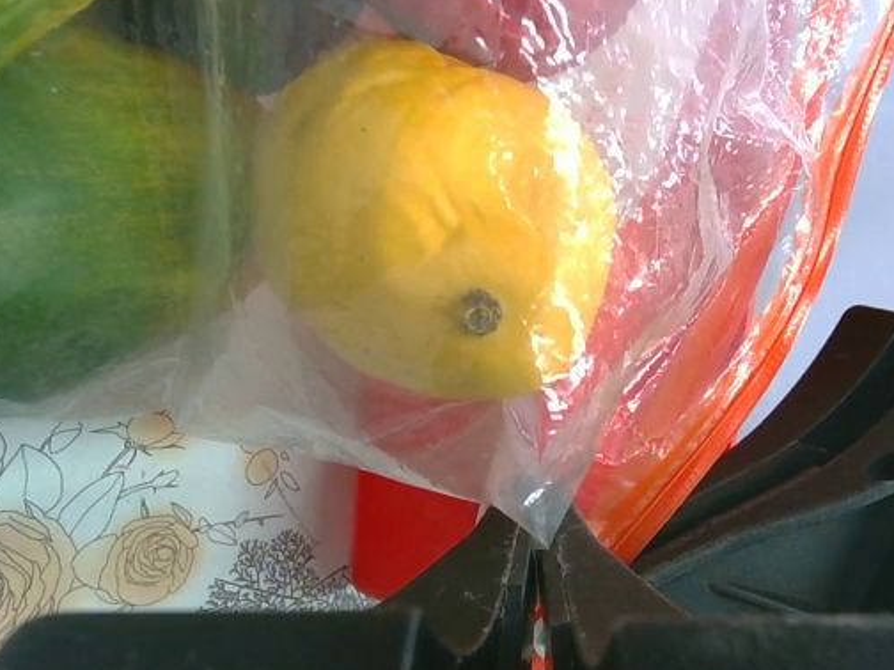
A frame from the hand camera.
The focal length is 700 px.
The food seen at (437, 213) is approximately 53 mm in width.
The estimated depth of the food seen at (437, 213) from the camera is 89 mm.
